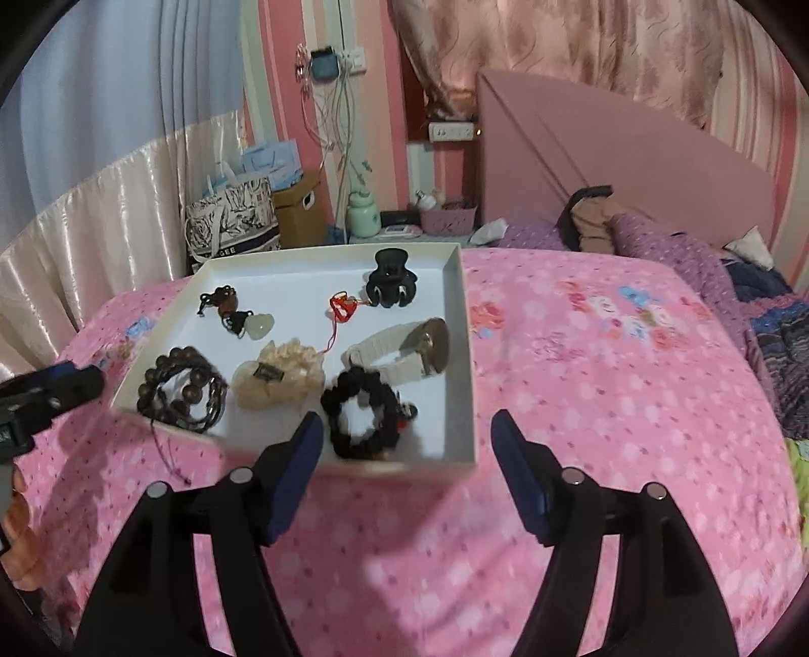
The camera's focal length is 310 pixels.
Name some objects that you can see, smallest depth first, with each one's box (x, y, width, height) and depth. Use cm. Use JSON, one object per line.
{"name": "black hair scrunchie", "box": [321, 366, 96, 94], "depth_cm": 21.8}
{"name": "white wristwatch", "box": [342, 318, 107, 69], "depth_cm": 22.4}
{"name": "beige hair scrunchie", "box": [232, 338, 93, 72], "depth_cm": 22.5}
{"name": "brown bead bracelet", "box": [137, 346, 91, 87], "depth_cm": 23.0}
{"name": "green jade pendant", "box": [244, 314, 31, 26], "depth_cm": 29.5}
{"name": "red heart pendant", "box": [330, 292, 28, 31], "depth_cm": 29.9}
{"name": "white shallow box", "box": [112, 243, 365, 233], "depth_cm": 34.6}
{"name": "black and white bag", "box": [184, 162, 96, 110], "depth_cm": 66.0}
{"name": "brown cardboard box", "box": [272, 170, 56, 79], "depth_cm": 86.7}
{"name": "pink plastic basket", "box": [421, 199, 56, 38], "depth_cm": 98.3}
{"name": "green jar", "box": [346, 191, 35, 47], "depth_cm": 102.1}

